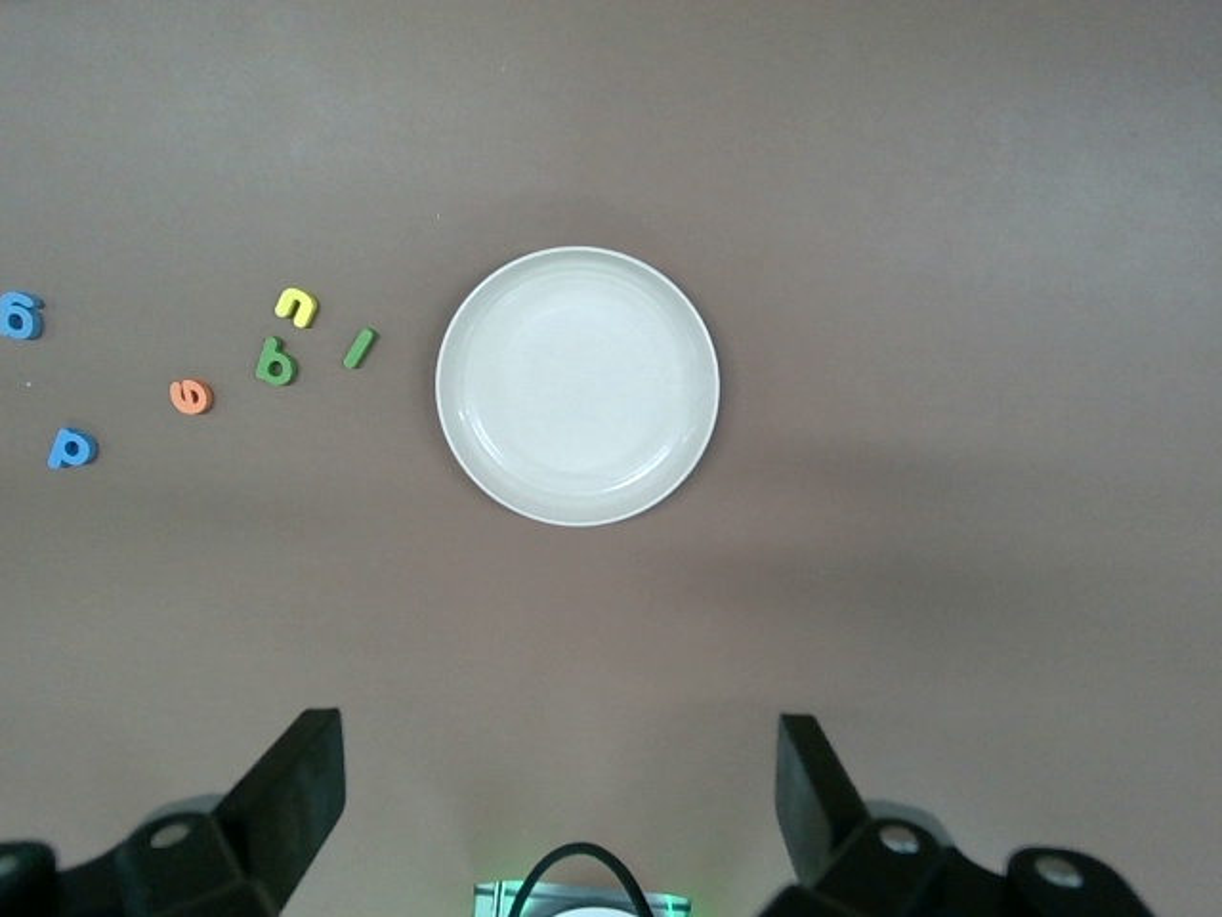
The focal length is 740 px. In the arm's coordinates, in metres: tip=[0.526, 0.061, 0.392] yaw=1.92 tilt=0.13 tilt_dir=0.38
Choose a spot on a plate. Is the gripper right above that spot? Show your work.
Plate: at (579, 386)
Where the gripper would land: (592, 414)
Offset right in the picture: about -0.010 m
Offset up in the picture: about 0.020 m
Picture right, in the arm's axes = (cos(yaw), sin(yaw)) = (cos(1.92), sin(1.92)) = (-0.342, 0.940)
Picture up, in the arm's axes = (-sin(yaw), cos(yaw)) = (-0.940, -0.342)
Move = offset right * picture right + offset up * picture up = -0.010 * (-0.342, 0.940) + 0.020 * (-0.940, -0.342) = (-0.015, -0.016) m
Target = tip + move = (0.526, 0.061) + (-0.015, -0.016) = (0.511, 0.045) m
Length of the move = sqrt((-0.015)^2 + (-0.016)^2) = 0.022 m
Lined up (within 0.02 m)? 0.022 >= 0.02, so no
